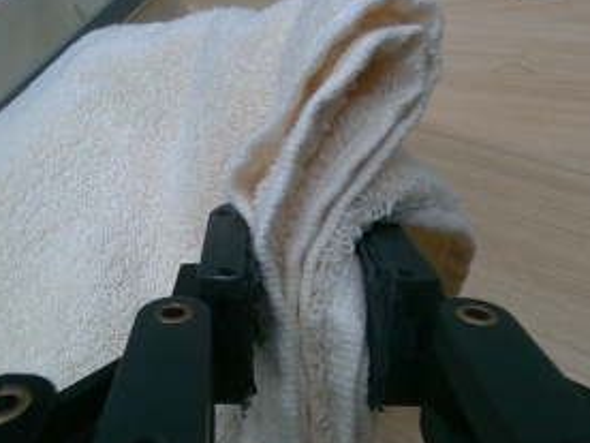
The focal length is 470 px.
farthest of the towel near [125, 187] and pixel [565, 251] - Pixel [565, 251].
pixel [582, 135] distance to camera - 0.24m.
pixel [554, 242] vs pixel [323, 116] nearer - Pixel [323, 116].
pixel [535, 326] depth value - 0.19m.
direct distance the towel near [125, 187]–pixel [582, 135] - 0.23m.
